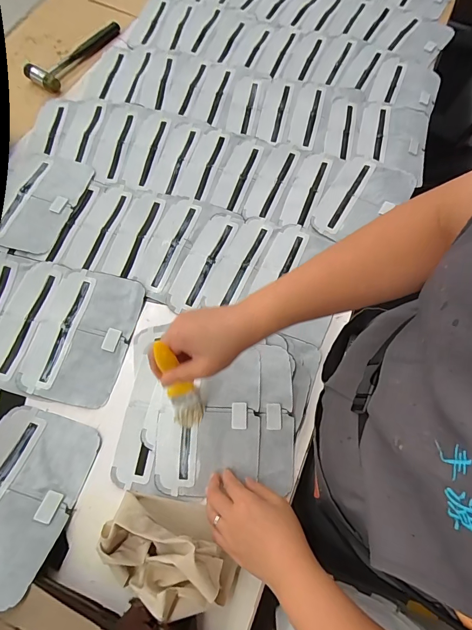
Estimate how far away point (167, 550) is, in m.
0.35
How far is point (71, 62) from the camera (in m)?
0.70
